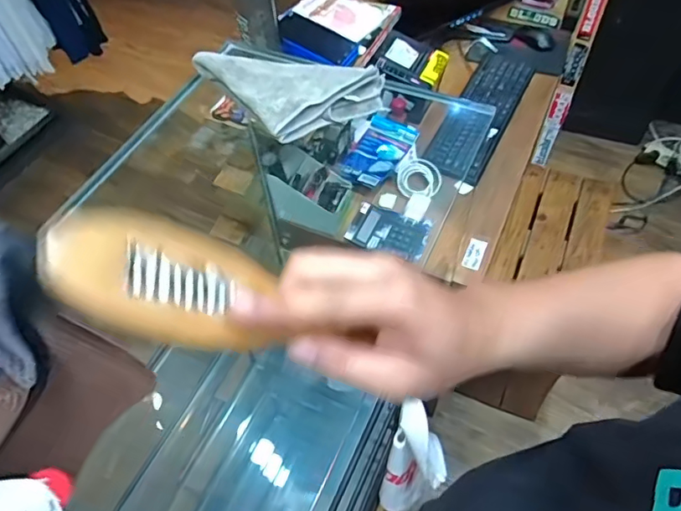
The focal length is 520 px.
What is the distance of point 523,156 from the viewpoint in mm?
1290

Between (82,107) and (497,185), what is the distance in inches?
81.89

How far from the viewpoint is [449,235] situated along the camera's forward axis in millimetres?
1077

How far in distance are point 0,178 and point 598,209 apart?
2533 mm

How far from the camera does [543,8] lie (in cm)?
145.8

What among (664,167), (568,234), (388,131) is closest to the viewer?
(388,131)

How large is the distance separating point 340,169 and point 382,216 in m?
0.133

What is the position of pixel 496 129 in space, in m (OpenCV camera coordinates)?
(0.371, -0.301, 1.234)

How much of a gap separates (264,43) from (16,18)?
1.832 metres

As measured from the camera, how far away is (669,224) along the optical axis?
6.883ft

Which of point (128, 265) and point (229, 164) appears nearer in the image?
point (128, 265)

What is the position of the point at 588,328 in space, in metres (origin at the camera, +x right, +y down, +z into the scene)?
(0.194, 0.057, 0.405)

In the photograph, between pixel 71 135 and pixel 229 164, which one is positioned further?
pixel 71 135

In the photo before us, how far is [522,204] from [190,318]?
1434 mm

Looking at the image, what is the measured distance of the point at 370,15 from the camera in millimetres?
1110

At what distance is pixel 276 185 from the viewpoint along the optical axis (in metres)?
1.013

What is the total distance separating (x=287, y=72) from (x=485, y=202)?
0.649 meters

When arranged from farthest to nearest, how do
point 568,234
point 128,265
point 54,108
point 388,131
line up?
point 54,108 → point 568,234 → point 388,131 → point 128,265

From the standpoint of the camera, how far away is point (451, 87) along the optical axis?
1.362 meters

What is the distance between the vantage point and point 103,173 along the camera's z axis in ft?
2.065

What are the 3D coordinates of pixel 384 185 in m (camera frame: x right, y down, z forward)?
(0.097, -0.152, 1.128)

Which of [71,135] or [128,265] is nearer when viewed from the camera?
[128,265]

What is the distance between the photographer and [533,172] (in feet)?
5.223
